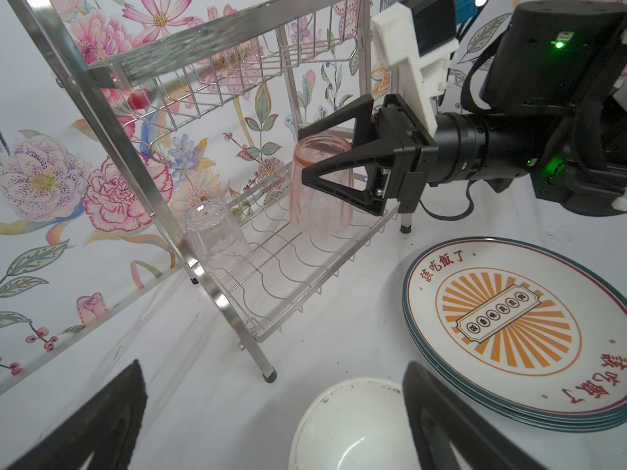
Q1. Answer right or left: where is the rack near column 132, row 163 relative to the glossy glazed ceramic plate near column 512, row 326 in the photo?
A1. left

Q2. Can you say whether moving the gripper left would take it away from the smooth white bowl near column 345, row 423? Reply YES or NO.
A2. YES

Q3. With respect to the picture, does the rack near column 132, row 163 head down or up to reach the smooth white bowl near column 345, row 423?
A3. down

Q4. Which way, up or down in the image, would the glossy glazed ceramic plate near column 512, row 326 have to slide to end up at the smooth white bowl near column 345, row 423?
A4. down

